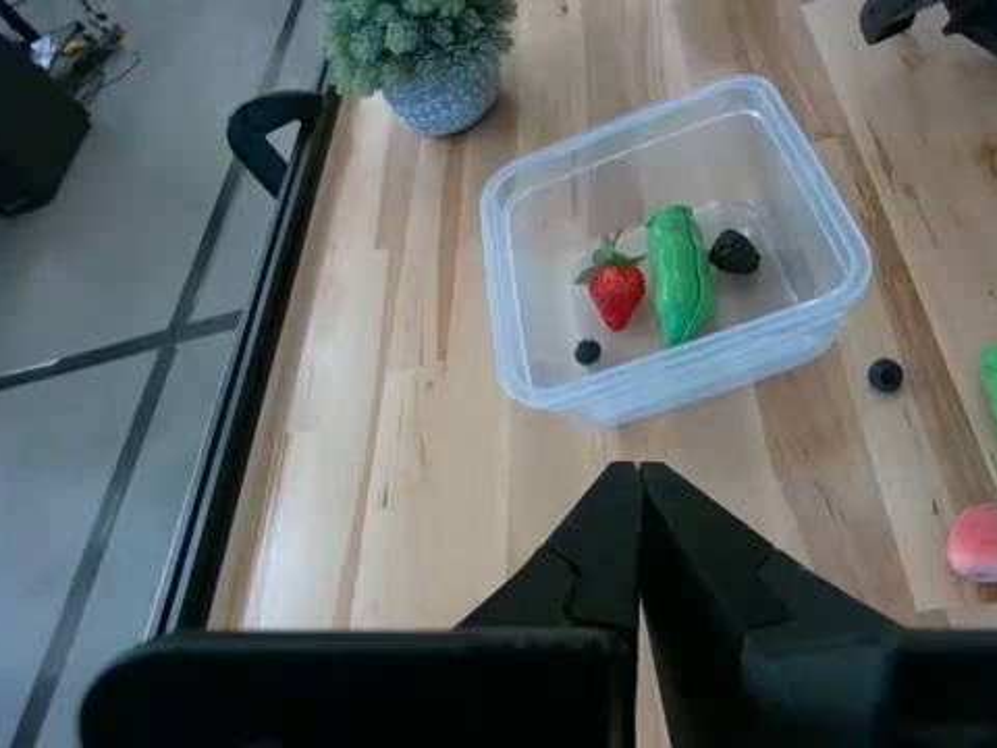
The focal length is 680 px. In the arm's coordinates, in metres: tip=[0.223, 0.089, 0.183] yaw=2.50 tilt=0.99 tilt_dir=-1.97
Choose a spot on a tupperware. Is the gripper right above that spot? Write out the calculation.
Tupperware: at (674, 248)
Going straight down, the gripper lands at: (784, 693)
Error right in the image ≈ -0.021 m
Error up in the image ≈ 0.215 m
Image right, in the arm's axes = (cos(yaw), sin(yaw)) = (cos(2.50), sin(2.50)) = (-0.801, 0.598)
Image up, in the arm's axes = (-sin(yaw), cos(yaw)) = (-0.598, -0.801)
Move = error right · image right + error up · image up = -0.021 · (-0.801, 0.598) + 0.215 · (-0.598, -0.801) = (-0.112, -0.185) m
New position = tip + move = (0.223, 0.089) + (-0.112, -0.185) = (0.111, -0.096) m
Distance to move = √((-0.112)² + (-0.185)²) = 0.216 m
Lined up (within 0.02 m)? 0.216 ≥ 0.02, so no
